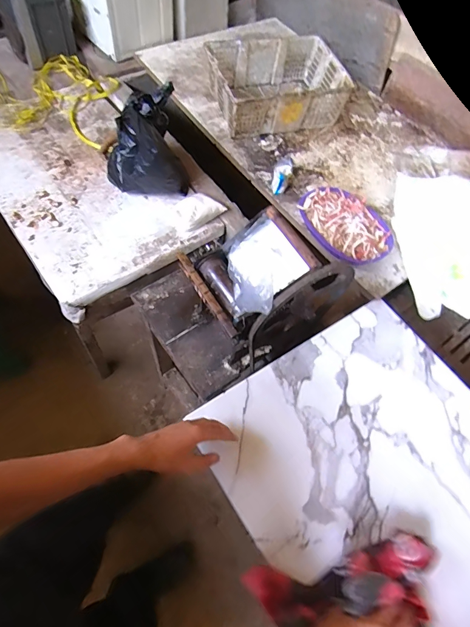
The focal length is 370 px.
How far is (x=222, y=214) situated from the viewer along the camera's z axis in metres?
1.192

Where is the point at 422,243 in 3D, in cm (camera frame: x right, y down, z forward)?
(57.8, -21.4, 114.5)

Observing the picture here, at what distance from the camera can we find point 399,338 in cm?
77.7

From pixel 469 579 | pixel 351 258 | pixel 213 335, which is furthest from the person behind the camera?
pixel 351 258

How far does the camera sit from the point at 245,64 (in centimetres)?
146.1

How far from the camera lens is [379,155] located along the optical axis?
141.3 cm

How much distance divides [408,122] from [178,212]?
1084mm

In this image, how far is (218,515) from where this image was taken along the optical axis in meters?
1.324

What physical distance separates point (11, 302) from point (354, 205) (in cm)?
137.5

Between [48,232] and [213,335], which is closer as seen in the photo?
[213,335]

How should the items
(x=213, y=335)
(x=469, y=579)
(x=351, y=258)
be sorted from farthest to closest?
(x=351, y=258) > (x=213, y=335) > (x=469, y=579)

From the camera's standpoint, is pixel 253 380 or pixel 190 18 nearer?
pixel 253 380

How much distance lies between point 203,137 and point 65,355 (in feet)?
3.365

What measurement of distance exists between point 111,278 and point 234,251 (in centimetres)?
41.4

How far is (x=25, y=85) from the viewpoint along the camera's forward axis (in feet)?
5.083

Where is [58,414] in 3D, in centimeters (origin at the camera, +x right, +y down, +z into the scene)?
(-67.2, 38.5, 141.5)

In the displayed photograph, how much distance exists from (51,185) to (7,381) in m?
0.761

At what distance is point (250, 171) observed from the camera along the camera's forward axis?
1.298m

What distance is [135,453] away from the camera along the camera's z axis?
1.585ft

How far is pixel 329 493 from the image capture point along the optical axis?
2.015 ft

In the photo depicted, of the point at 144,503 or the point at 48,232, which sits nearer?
the point at 48,232

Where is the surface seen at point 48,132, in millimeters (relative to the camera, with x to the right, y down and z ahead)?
(-662, -640, 1316)

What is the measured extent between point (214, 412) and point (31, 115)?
132.6 centimetres
